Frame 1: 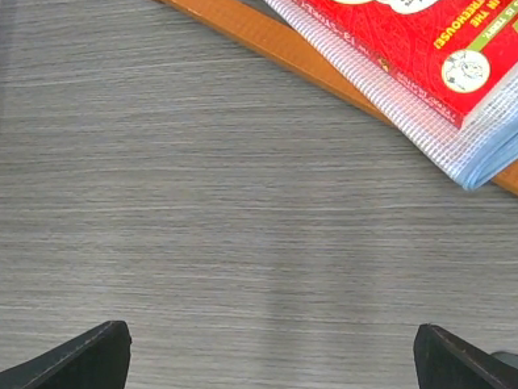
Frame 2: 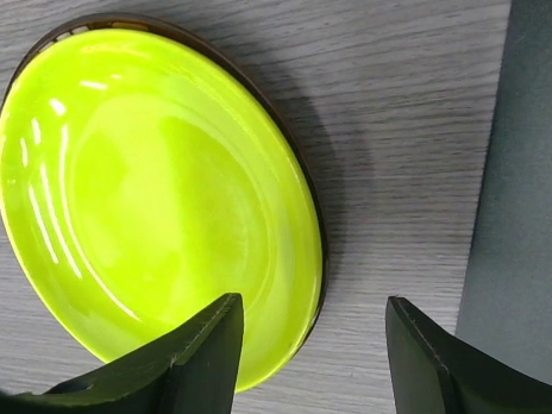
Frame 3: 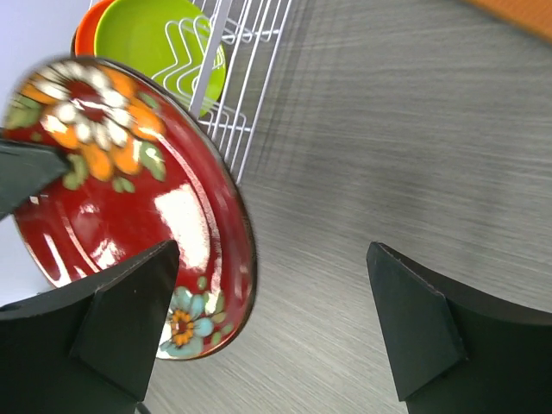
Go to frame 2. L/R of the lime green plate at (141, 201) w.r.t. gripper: left
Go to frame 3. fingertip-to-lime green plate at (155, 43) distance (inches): 13.3
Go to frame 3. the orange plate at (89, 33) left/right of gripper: left
